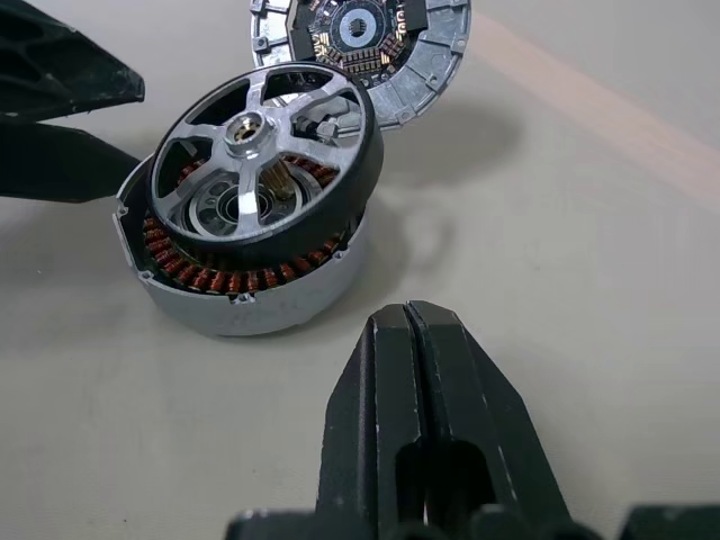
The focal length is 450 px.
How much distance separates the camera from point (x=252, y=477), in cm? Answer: ~14 cm.
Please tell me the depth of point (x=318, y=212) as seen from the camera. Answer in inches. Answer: ~5 in.
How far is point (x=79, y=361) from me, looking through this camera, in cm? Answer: ~16 cm.
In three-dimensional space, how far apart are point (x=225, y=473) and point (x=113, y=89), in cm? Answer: ~12 cm.
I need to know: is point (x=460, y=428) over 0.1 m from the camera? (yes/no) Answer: No.
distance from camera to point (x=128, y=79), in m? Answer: ~0.13 m.
